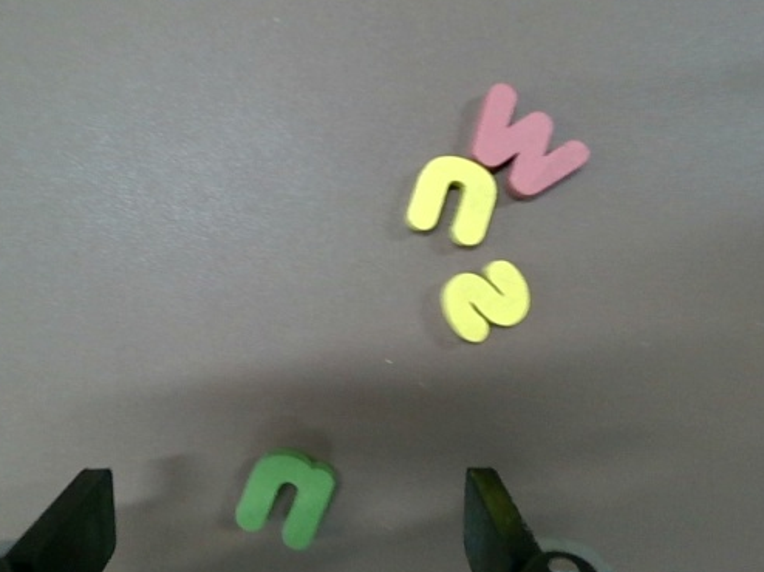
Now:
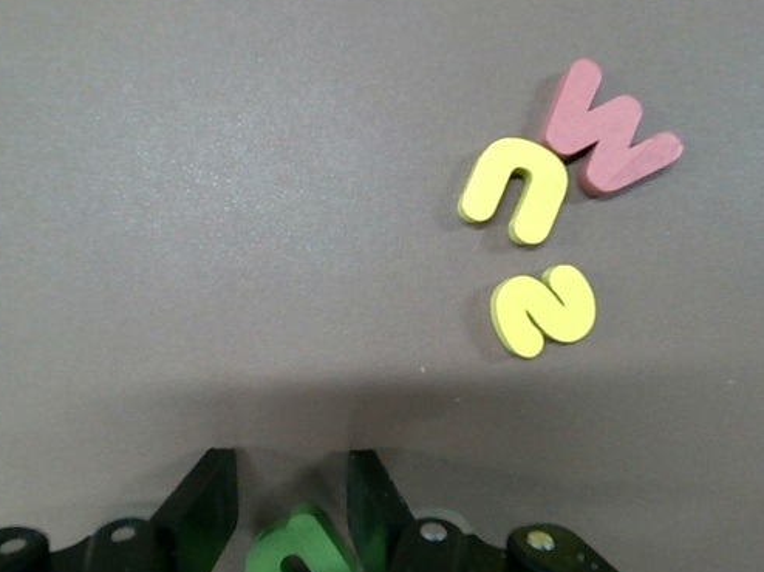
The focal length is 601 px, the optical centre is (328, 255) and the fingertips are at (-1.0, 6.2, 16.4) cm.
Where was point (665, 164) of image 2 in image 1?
[576, 167]
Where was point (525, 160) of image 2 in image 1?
[458, 174]
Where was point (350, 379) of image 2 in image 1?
[327, 375]
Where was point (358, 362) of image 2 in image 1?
[332, 360]
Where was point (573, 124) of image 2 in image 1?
[496, 139]
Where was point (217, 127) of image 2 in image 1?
[188, 167]
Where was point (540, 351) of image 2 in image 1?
[487, 335]
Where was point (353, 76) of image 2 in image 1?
[304, 112]
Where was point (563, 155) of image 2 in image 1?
[490, 166]
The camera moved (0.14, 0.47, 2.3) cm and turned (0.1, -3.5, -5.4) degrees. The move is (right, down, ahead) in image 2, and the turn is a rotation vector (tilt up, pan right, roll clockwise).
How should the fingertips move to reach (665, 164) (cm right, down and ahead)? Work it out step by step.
In image 1: (576, 167)
Lens distortion: small
Without the rotation = (576, 167) rotated by (-0.1, 3.5, 5.4) degrees = (627, 192)
Parallax in x = 627 - 665 = -38 px
Pixels from centre = 627 - 328 = 299 px
Depth = (focal length * move right - pixels from centre * move ahead) / parallax = (601 * 0.14 - 299 * 2.3) / (-38) = (84.14 - 687.7) / (-38) = -603.56 / (-38) = 15.9 cm
Right of the camera = (x - centre x) * depth / focal length = (665 - 328) * 15.9 / 601 = 8.9 cm
Down from the camera = (y - centre y) * depth / focal length = (164 - 255) * 15.9 / 601 = -2.4 cm
From the fingertips = (right, down, depth) - fingertips = (8.9, -2.4, 15.9) - (-1.0, 6.2, 16.4) = (9.9, -8.6, -0.5) cm
Between the fingers? no
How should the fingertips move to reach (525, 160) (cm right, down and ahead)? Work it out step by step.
In image 1: (458, 174)
Lens distortion: small
Without the rotation = (458, 174) rotated by (-0.1, 3.5, 5.4) degrees = (504, 188)
Parallax in y = 188 - 160 = 28 px
Pixels from centre = 188 - 255 = -67 px
Depth = (focal length * move down - pixels from centre * move ahead) / parallax = (601 * 0.47 - (-67) * 2.3) / 28 = (282.47 - (-154.1)) / 28 = 436.57 / 28 = 15.6 cm
Right of the camera = (x - centre x) * depth / focal length = (525 - 328) * 15.6 / 601 = 5.1 cm
Down from the camera = (y - centre y) * depth / focal length = (160 - 255) * 15.6 / 601 = -2.5 cm
From the fingertips = (right, down, depth) - fingertips = (5.1, -2.5, 15.6) - (-1.0, 6.2, 16.4) = (6.1, -8.7, -0.8) cm
Between the fingers? no
